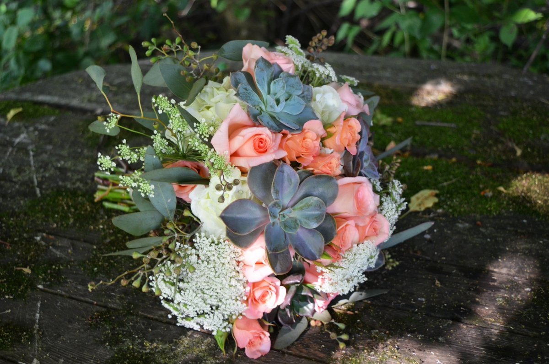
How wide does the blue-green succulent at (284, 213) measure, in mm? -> Best guess: 89 mm.
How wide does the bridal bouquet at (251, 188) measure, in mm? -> Best guess: 271 mm.
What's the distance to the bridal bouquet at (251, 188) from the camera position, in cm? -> 54 cm, roughly.
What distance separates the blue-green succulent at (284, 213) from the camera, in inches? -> The blue-green succulent at (284, 213) sits about 21 in away.
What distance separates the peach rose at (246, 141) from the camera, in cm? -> About 54 cm.
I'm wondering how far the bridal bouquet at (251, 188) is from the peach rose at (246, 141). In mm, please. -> Close to 39 mm.
